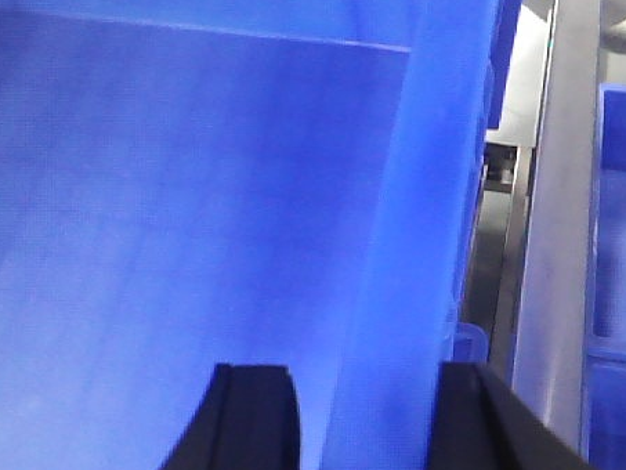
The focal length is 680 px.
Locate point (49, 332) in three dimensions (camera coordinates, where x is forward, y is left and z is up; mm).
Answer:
(275, 103, -38)

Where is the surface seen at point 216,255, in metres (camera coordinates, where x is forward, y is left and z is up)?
(0.284, 0.040, -0.008)

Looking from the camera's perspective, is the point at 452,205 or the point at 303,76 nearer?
the point at 452,205

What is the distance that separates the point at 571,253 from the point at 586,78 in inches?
6.35

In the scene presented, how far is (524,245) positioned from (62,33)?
28.7 cm

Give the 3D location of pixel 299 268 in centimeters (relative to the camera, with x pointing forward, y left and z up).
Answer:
(29.9, 0.6, -1.5)

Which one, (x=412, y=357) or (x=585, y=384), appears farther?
(x=585, y=384)

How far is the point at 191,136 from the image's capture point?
31.6cm

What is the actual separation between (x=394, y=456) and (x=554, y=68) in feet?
1.518

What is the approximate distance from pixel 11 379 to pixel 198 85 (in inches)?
5.98

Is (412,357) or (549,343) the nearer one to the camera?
(412,357)

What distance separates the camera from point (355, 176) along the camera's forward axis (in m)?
0.323

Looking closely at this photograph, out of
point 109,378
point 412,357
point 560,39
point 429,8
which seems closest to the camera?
point 412,357

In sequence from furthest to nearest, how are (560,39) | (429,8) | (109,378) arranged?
(560,39) > (109,378) > (429,8)

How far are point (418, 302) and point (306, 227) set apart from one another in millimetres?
184

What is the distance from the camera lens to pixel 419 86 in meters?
0.155

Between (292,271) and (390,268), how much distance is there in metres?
0.171

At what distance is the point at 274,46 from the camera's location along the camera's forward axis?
13.47 inches

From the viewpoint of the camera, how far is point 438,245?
13.0 centimetres

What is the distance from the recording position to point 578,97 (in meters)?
0.479

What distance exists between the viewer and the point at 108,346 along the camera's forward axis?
10.50 inches

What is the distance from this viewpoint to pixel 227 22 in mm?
348

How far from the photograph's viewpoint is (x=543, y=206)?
0.424m
